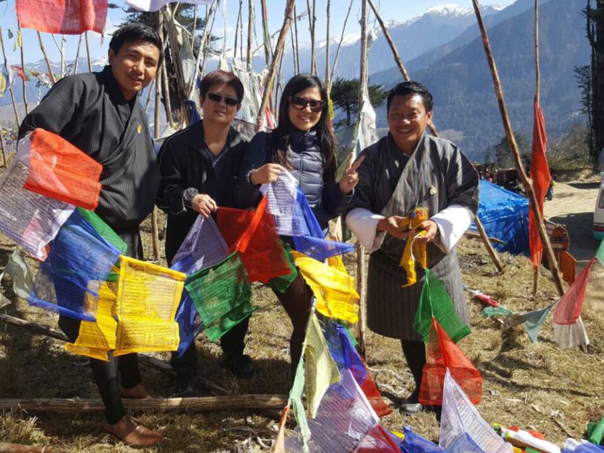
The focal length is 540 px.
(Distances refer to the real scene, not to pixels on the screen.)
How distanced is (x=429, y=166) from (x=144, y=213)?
3.49 ft

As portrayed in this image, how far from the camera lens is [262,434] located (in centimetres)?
211

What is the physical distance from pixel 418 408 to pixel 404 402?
0.23 ft

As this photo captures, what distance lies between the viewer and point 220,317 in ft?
6.18

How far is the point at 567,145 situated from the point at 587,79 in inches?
385

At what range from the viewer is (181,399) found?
85.3 inches

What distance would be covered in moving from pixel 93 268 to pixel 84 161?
1.07 ft

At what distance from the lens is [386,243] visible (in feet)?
7.01

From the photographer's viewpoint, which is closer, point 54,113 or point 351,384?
point 54,113

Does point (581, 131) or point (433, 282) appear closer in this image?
point (433, 282)

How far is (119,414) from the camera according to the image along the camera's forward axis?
190 cm

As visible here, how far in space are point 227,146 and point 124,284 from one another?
2.33 feet

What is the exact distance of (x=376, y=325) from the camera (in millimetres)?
2287

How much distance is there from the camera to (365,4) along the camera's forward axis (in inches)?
114

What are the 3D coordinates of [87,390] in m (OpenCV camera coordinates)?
(-0.96, 0.73, 2.40)

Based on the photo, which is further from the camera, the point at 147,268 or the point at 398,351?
the point at 398,351

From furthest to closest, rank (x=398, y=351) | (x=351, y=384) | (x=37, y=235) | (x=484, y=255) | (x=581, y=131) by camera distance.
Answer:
(x=581, y=131), (x=484, y=255), (x=398, y=351), (x=351, y=384), (x=37, y=235)

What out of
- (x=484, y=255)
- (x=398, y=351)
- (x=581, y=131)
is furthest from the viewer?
(x=581, y=131)

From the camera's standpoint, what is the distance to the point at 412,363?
2345 mm

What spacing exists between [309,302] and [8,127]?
1032 cm

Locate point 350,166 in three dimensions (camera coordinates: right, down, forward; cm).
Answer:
(18, -22, 199)

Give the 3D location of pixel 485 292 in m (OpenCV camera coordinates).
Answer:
(1.47, 0.52, 4.33)

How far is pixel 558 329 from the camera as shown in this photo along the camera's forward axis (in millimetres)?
3002
